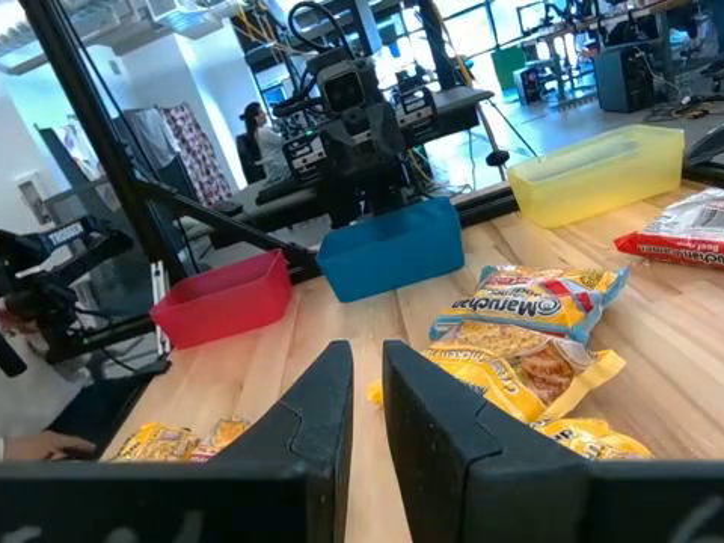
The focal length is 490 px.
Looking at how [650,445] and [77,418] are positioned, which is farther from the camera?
[77,418]

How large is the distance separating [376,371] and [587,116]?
4.15 m

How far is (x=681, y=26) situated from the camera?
4.01m

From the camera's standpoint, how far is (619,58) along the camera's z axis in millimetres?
3992

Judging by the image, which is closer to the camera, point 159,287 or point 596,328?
point 596,328

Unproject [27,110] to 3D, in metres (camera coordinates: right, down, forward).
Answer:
(-2.866, -1.380, 3.983)

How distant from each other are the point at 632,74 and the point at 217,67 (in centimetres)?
343.3

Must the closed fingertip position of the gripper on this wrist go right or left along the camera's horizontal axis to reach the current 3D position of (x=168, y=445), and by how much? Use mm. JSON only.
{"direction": "left", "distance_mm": 162}

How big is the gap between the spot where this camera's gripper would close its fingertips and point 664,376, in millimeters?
315

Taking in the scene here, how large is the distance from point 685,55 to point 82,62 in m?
4.63

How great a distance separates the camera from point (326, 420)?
6.9 cm

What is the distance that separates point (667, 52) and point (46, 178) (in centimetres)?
516.0

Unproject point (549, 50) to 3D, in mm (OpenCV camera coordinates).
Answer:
(1595, -1889, 4318)

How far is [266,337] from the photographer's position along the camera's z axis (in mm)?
624

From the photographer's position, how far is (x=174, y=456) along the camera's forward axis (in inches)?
14.67

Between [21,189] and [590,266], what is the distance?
15.546ft

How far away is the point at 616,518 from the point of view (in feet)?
0.13

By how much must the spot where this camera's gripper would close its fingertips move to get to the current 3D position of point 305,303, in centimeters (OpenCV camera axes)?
(-8.3, 2.6, 57.8)

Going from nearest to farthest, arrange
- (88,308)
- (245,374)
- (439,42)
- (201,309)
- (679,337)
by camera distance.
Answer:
1. (679,337)
2. (245,374)
3. (201,309)
4. (88,308)
5. (439,42)

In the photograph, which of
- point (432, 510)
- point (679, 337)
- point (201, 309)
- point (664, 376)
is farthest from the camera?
point (201, 309)

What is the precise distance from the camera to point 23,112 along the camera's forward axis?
12.996 feet

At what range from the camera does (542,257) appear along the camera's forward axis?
0.57 metres

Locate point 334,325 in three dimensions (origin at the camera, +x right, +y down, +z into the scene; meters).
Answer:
(-0.035, 0.065, 0.594)

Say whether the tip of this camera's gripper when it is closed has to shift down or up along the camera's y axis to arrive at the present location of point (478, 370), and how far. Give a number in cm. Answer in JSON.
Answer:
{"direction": "down", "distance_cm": 4.9}

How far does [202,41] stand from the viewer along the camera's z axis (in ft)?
13.96

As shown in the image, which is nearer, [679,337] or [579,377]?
[579,377]

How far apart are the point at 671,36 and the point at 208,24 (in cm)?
378.0
